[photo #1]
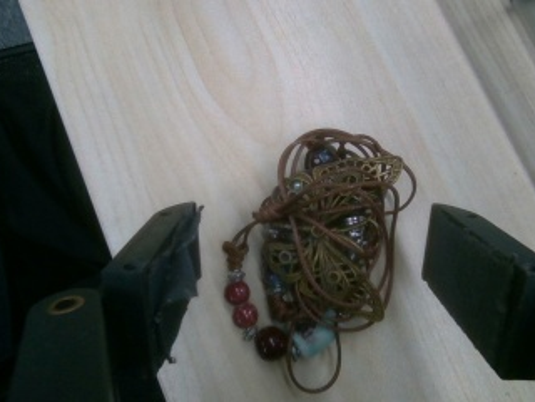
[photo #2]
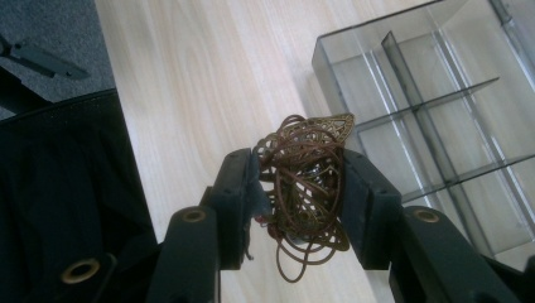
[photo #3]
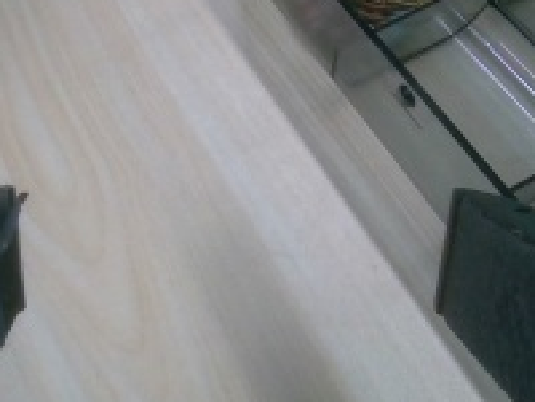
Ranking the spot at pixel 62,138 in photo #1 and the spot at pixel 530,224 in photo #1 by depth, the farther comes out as the spot at pixel 62,138 in photo #1.
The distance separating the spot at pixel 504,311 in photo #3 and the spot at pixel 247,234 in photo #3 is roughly 3.8 inches.
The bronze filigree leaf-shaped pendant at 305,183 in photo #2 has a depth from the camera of 3.6 inches.
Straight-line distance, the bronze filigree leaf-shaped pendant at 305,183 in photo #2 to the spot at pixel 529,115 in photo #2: 9.1 inches.
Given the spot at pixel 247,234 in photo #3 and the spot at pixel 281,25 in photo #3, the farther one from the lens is the spot at pixel 281,25 in photo #3.
